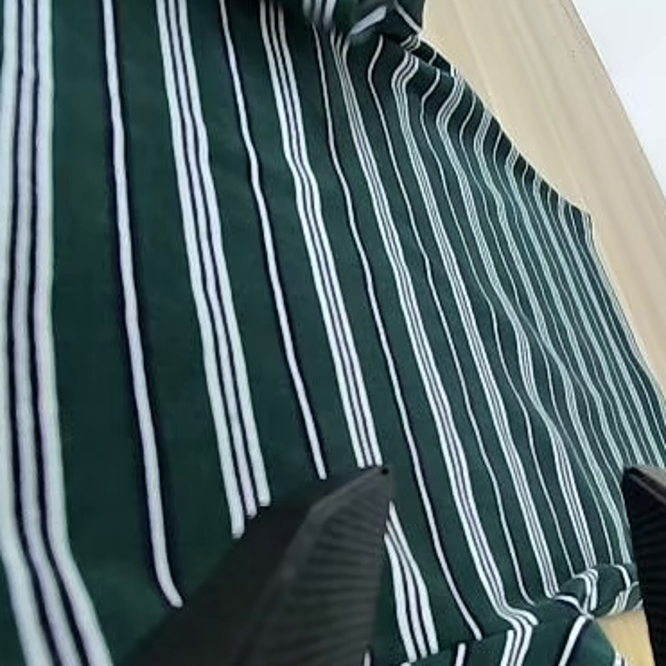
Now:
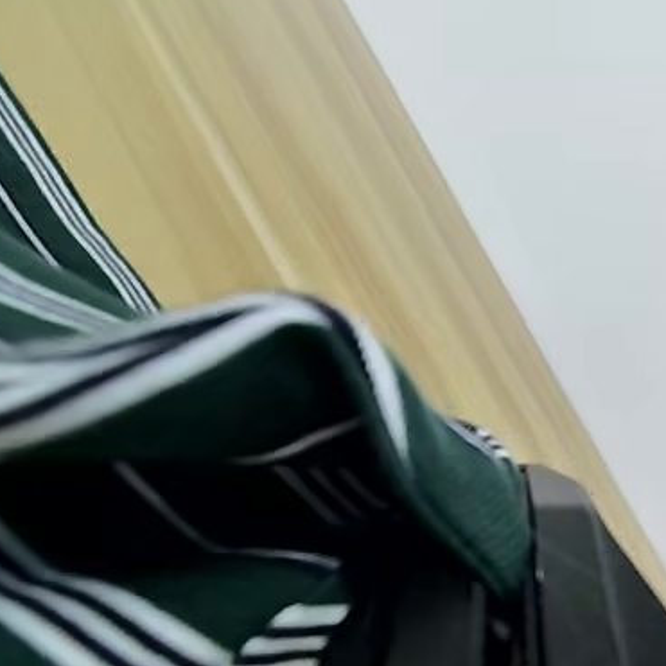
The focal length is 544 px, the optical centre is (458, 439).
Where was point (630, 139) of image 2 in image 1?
out of view
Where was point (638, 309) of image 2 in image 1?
out of view
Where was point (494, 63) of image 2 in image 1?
out of view
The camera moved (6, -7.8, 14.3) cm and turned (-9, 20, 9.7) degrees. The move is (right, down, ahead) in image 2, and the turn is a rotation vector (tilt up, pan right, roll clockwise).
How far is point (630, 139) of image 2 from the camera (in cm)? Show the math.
Same point in image 1: out of view, so can't triangulate
Depth ≈ 50.1 cm
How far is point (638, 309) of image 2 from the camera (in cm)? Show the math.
Same point in image 1: out of view, so can't triangulate
Depth ≈ 52.7 cm
